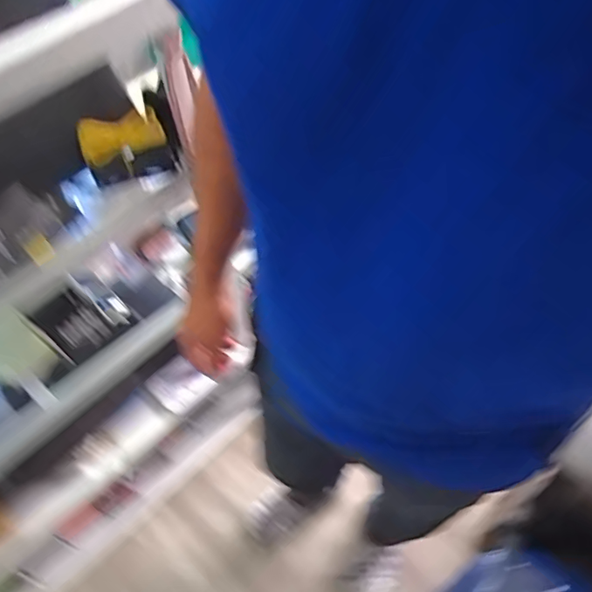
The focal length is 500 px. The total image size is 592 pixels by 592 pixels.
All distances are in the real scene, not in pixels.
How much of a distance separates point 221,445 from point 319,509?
0.306 m

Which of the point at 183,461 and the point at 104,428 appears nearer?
the point at 104,428

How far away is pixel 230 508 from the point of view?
1.252 m

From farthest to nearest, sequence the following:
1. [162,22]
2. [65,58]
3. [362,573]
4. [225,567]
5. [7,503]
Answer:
1. [225,567]
2. [362,573]
3. [7,503]
4. [162,22]
5. [65,58]

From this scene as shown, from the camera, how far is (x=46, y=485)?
94.3cm

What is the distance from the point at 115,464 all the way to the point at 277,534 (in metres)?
0.419

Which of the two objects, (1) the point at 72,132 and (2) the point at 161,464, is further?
(2) the point at 161,464

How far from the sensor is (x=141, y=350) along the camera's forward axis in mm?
894

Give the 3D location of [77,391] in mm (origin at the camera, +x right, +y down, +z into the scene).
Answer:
(-380, 169, 846)

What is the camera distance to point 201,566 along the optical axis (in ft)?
3.848

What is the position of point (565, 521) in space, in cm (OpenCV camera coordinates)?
(44.5, 37.5, 79.5)

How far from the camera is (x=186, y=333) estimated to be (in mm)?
618

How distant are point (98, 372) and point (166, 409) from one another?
229 millimetres

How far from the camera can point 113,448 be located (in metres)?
0.999

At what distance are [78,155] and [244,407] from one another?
81.5 cm

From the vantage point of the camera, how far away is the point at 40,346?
2.768 feet

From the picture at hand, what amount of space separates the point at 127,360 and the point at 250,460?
1.847 ft

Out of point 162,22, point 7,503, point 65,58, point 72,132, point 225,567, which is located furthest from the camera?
point 225,567

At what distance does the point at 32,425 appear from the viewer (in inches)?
31.86

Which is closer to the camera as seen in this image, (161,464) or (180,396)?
(180,396)

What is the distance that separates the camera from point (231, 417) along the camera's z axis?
1325 mm

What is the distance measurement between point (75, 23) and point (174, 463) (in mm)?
1008

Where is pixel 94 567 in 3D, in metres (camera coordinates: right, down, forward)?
(-0.479, 0.647, 1.111)
